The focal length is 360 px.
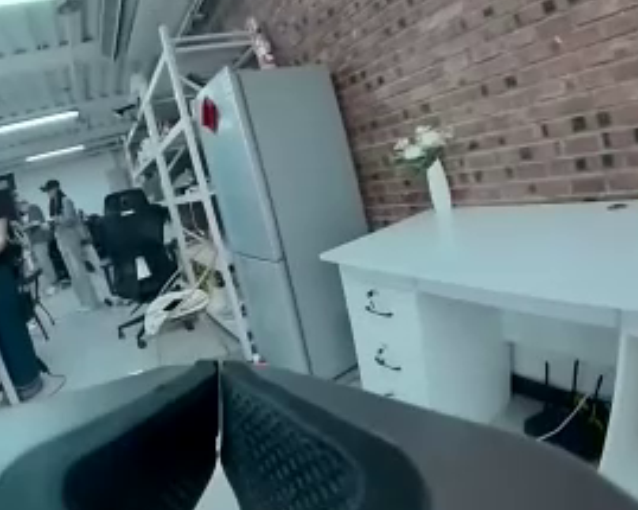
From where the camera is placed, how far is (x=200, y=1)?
2.237 m

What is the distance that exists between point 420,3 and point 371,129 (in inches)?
23.90

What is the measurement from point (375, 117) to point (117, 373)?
221.1 centimetres

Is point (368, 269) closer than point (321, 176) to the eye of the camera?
Yes

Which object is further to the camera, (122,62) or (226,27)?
(122,62)

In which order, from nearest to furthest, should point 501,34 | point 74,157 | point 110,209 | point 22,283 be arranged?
1. point 501,34
2. point 22,283
3. point 110,209
4. point 74,157

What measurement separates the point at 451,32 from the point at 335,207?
0.886 m

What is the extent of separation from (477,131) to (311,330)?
3.515 feet

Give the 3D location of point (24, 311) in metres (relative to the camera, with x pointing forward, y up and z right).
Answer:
(1.842, -0.460, -1.858)

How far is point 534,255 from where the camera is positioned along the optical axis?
83.5 centimetres

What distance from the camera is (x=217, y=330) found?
2653 millimetres

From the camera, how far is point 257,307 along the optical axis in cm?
187.3

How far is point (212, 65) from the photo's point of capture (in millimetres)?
1994

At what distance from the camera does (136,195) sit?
232.4 cm

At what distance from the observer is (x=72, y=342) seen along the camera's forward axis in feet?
8.713

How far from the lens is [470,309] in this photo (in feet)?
3.893

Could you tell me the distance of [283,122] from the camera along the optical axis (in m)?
1.483

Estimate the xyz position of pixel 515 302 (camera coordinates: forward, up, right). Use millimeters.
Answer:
(710, -100, 387)

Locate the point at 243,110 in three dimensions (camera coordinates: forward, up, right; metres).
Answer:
(1.360, 0.591, -0.295)

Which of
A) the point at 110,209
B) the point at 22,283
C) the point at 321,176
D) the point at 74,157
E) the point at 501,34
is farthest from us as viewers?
the point at 74,157

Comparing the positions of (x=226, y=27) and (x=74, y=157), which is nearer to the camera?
(x=226, y=27)

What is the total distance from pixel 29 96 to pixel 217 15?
9.509 ft

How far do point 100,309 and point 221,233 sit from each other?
97.76 inches
